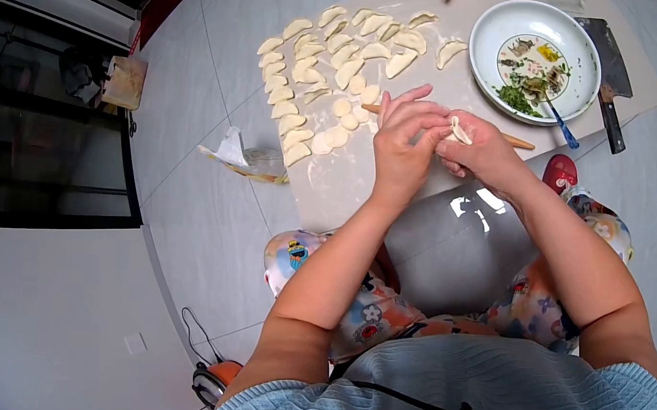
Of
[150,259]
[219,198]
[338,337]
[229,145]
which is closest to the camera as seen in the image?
[338,337]

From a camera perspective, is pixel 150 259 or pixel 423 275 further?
pixel 150 259

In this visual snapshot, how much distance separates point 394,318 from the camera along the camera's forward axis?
0.490 m

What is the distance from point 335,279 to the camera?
0.346 m

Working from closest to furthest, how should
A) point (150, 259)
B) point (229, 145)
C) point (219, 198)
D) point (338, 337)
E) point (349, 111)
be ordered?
point (338, 337)
point (349, 111)
point (229, 145)
point (219, 198)
point (150, 259)

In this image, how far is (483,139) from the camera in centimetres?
28.6

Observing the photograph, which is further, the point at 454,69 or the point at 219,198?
the point at 219,198

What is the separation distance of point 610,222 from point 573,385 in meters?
0.237

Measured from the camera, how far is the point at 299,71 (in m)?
0.589

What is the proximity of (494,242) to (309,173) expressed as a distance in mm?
563

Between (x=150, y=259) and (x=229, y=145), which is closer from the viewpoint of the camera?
(x=229, y=145)

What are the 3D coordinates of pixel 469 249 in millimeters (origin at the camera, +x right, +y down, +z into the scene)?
(405, 137, 788)

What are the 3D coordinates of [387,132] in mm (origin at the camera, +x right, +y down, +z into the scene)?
(63, -78, 308)

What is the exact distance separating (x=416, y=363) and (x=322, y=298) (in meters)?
0.135

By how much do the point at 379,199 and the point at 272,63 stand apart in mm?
473

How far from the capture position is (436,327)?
43.6 cm

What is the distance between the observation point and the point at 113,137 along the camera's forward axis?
60.26 inches

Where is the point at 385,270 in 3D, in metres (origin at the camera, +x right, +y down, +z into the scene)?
(0.150, 0.175, 0.772)

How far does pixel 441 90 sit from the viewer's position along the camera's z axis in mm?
483

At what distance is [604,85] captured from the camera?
329mm

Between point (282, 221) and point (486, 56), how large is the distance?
0.827m

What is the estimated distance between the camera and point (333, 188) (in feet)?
1.880

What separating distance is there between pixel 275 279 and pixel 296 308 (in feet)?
0.272
